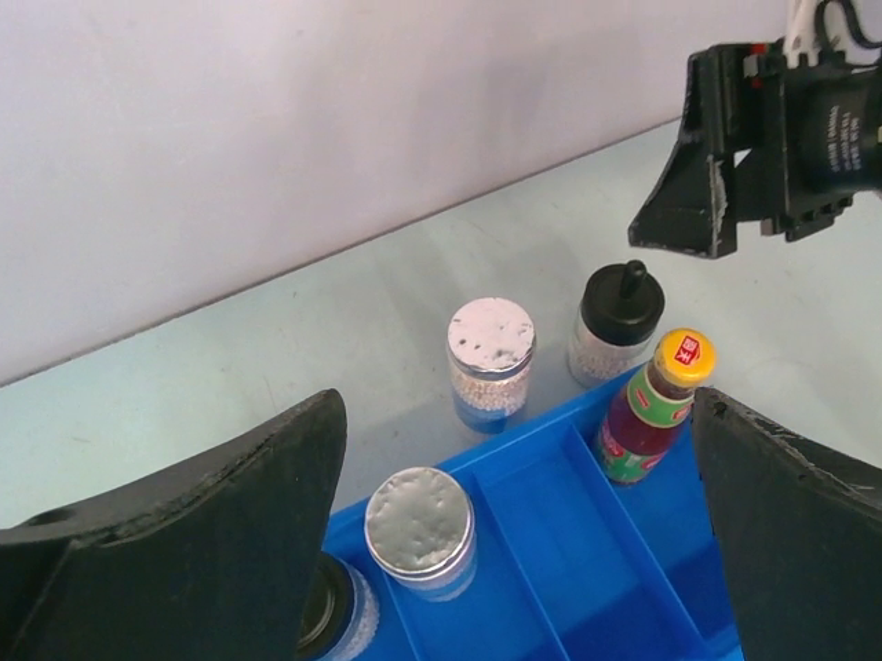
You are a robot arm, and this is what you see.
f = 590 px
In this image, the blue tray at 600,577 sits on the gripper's right.
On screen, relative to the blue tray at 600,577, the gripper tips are higher.
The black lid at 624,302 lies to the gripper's right.
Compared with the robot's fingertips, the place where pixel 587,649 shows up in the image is lower.
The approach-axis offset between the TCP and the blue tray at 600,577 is 6 centimeters.
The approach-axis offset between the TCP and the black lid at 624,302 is 22 centimeters.
